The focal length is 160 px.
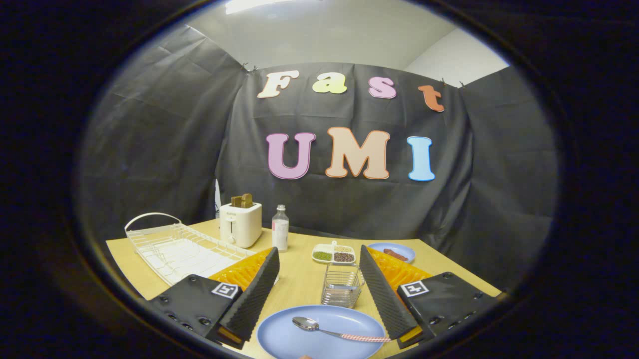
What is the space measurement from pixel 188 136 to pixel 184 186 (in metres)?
0.352

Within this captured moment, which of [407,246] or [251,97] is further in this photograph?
[251,97]

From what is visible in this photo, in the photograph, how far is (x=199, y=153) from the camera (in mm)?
808

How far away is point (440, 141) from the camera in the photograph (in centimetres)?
83.2

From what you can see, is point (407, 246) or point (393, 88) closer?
point (407, 246)

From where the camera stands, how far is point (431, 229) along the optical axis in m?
0.829

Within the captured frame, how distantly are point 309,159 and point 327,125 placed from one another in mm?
253

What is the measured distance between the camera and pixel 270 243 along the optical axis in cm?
60.5

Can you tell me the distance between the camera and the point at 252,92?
91.4 cm

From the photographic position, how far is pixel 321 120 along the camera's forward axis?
2.880ft

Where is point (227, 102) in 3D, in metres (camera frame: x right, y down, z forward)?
(-0.695, -0.706, 0.898)

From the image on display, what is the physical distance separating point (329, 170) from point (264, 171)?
1.262ft

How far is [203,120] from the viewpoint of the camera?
762mm

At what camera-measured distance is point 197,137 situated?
76.1 centimetres

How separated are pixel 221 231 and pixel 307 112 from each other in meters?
0.843

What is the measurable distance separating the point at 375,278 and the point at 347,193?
814mm

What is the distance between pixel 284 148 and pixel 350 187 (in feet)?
1.503

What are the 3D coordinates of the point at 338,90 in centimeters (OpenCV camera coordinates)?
(10.2, -68.8, 86.2)

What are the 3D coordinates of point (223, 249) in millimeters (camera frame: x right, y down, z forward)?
(-354, 258, 465)

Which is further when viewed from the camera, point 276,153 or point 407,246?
point 276,153

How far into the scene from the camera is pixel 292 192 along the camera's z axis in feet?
3.042
